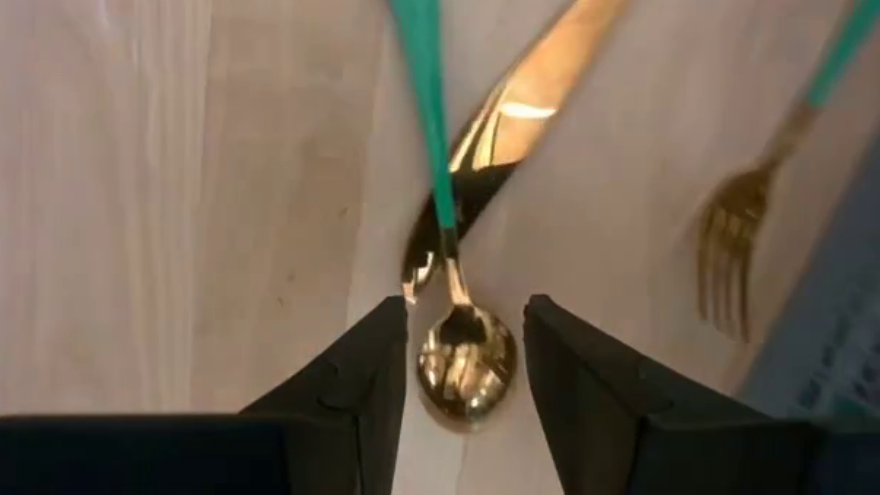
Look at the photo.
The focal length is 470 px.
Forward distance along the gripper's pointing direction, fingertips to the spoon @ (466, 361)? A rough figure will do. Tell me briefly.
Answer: About 3 centimetres along the axis.
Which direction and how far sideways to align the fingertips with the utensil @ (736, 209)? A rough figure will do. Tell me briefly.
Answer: It comes to 10 centimetres to the right.
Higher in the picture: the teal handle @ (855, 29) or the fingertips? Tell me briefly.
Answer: In the picture, the teal handle @ (855, 29) appears higher than the fingertips.
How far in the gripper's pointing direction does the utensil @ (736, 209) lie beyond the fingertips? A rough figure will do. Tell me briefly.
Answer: 5 centimetres.
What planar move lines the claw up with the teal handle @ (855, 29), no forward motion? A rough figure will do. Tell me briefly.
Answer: Translate 13 centimetres to the right and 6 centimetres up.
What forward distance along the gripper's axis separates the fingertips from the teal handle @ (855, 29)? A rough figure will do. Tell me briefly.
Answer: Around 7 centimetres to go.
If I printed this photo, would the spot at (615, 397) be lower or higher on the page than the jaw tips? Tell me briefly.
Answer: The spot at (615, 397) is lower in the photo.
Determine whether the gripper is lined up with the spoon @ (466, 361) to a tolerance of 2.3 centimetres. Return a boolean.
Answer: false
